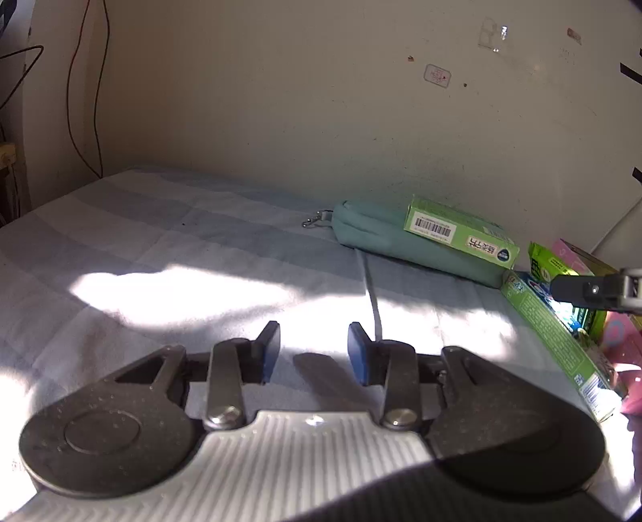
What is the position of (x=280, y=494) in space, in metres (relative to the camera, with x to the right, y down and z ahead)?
(-0.005, 0.041, 0.041)

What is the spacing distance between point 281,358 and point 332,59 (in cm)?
33.6

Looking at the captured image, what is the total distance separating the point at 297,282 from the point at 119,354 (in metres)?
0.141

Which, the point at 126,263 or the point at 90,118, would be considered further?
the point at 90,118

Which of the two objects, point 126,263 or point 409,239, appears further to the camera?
point 409,239

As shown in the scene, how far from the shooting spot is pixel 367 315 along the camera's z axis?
21.4cm

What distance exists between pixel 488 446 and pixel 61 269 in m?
0.274

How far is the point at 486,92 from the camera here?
0.288 meters

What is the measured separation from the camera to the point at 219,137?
0.384 m

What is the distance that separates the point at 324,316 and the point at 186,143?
344mm

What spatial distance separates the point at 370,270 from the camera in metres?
0.268

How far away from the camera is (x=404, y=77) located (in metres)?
0.304

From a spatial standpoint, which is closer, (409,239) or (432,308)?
(432,308)

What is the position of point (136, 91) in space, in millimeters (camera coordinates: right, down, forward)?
(-276, -264, 359)

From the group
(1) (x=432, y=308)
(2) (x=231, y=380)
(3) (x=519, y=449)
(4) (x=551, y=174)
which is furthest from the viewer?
(4) (x=551, y=174)

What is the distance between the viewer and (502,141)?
1.029 ft

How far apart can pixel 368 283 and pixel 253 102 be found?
0.278 metres

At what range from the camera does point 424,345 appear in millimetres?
197

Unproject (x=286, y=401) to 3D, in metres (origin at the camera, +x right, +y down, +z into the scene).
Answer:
(-0.013, 0.074, 0.143)

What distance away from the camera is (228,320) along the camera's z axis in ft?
0.603

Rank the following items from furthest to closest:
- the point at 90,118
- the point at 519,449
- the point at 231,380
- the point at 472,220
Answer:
the point at 90,118 → the point at 472,220 → the point at 231,380 → the point at 519,449

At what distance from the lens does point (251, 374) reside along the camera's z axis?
100 millimetres

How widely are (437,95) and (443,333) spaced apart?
28.0cm
